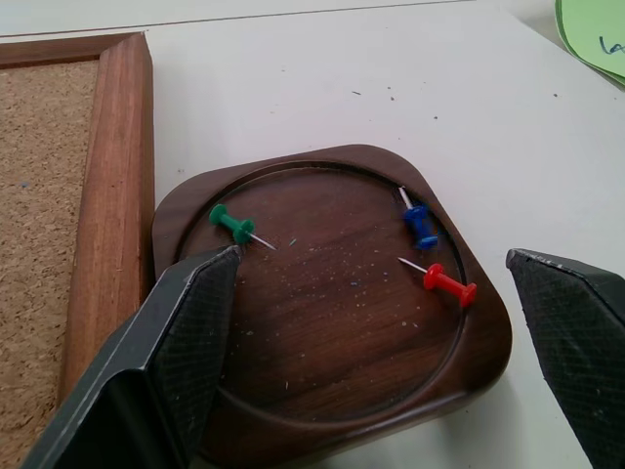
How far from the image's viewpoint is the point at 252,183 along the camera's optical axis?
0.453 ft

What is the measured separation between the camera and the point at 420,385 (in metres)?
0.098

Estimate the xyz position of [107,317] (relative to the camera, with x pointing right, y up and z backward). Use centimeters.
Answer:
(-5.2, -2.2, -9.9)

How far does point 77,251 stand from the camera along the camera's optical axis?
0.111m

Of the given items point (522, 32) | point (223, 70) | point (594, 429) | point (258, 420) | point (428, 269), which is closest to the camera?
point (594, 429)

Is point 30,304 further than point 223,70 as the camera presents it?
No

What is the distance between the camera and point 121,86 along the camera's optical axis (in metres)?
0.158

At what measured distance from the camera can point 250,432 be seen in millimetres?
87

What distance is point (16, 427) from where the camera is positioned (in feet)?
0.282

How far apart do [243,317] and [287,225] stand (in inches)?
1.41

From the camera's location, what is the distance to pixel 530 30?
24.7 cm

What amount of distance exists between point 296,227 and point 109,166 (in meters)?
0.067

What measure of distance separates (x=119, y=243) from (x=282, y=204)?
5.3 cm

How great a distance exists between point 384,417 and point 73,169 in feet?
0.417

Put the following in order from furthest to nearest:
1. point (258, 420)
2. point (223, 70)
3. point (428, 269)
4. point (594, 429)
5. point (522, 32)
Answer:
point (522, 32) > point (223, 70) > point (428, 269) > point (258, 420) > point (594, 429)

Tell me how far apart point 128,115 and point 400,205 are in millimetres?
109

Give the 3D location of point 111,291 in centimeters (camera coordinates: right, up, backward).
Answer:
(-5.3, -1.6, -10.3)

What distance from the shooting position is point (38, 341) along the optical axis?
0.320ft

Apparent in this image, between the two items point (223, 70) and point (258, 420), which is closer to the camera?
point (258, 420)

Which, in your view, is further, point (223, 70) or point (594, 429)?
point (223, 70)

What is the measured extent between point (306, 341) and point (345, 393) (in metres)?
0.017

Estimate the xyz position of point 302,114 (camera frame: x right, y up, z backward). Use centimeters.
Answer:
(-0.2, 5.5, -17.7)

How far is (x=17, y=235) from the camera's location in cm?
11.6
